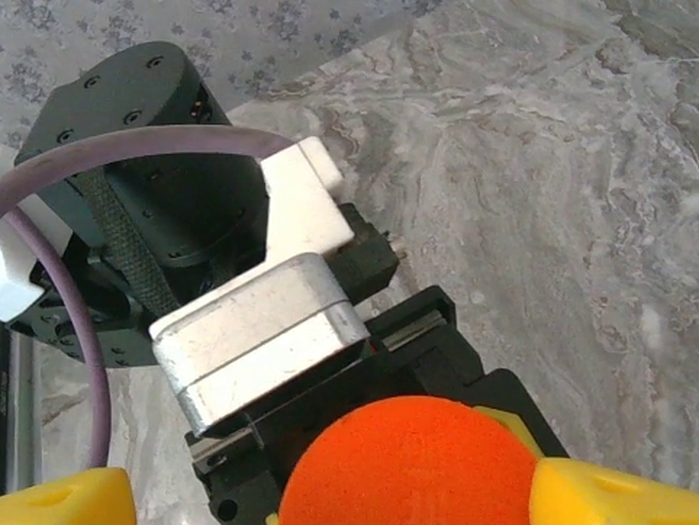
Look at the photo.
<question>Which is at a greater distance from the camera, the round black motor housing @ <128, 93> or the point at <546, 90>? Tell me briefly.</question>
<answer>I'd go with the point at <546, 90>.</answer>
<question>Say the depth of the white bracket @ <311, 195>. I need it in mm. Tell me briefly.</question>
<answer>136 millimeters or so.</answer>
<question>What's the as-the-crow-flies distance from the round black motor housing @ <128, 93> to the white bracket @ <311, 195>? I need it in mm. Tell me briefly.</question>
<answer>They're about 84 millimeters apart.</answer>
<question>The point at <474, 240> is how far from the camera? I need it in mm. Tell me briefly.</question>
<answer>454 millimeters, roughly.</answer>
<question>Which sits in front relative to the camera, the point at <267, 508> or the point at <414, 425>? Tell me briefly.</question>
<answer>It looks like the point at <414, 425> is nearer.</answer>
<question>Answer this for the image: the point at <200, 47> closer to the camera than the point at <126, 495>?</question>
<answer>no</answer>
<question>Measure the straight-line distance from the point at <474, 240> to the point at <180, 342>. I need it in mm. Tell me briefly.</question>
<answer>It comes to 367 millimeters.</answer>
